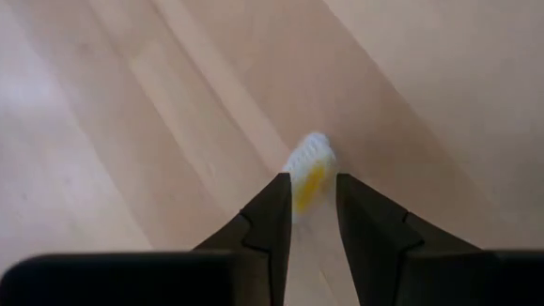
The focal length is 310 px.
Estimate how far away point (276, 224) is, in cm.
6.7
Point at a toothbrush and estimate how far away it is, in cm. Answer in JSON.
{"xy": [309, 175], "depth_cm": 12.2}
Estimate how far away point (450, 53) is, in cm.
10.2
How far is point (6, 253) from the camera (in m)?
0.201
